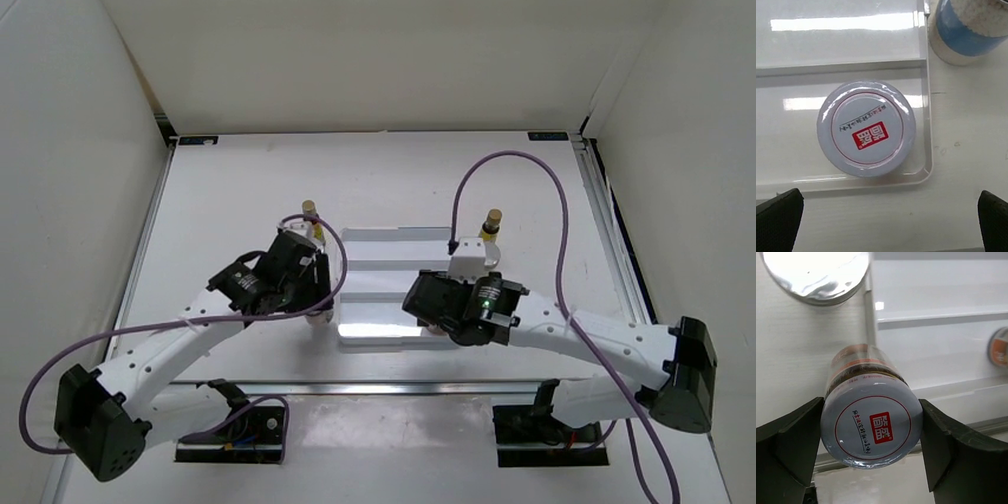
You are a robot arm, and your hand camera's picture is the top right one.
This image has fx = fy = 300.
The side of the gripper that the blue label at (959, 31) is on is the right.
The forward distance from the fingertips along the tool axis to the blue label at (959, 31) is 11.4 cm.
